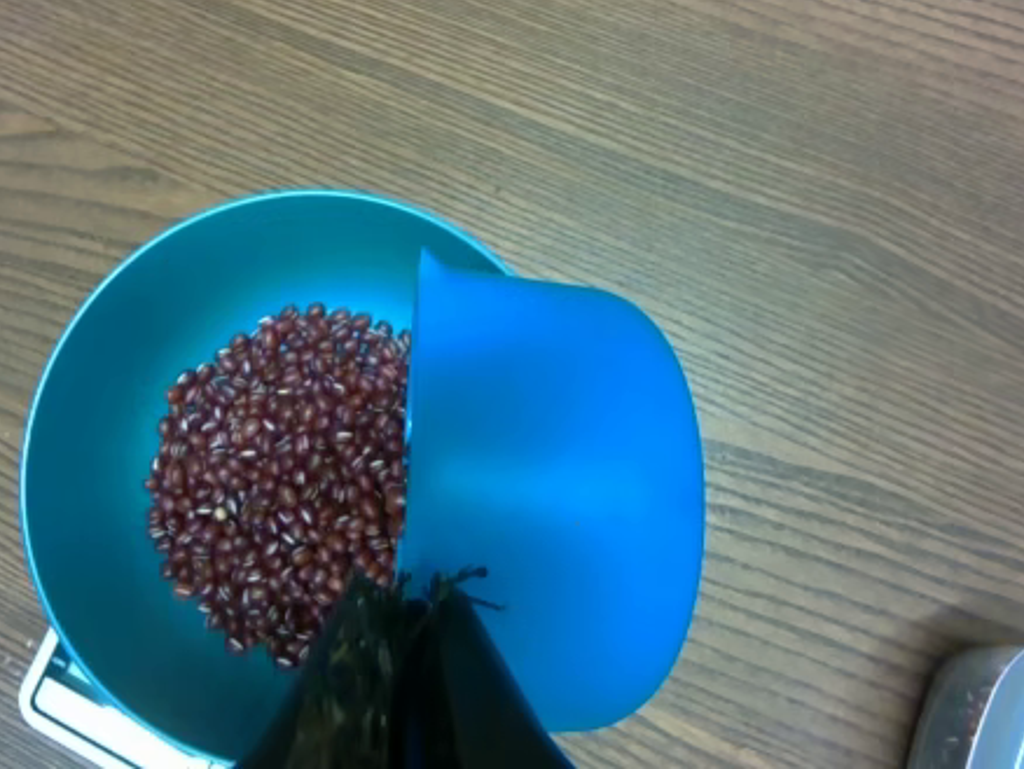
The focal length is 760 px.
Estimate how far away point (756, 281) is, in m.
0.330
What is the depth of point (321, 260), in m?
0.267
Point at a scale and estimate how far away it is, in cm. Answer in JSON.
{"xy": [64, 709], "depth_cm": 28.8}
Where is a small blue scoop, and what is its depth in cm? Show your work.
Position in the image: (557, 496)
Opposite edges: (410, 486), (701, 506)
Size in the image = √((701 - 410)² + (506 - 486)²) = 292 px
Actual size ≈ 4.3 cm
Depth = focal length · actual size / size in the image = 760 · 4.3 / 292 = 11.2 cm
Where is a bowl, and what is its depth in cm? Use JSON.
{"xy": [293, 246], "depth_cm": 25.6}
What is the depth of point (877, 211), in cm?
33.5
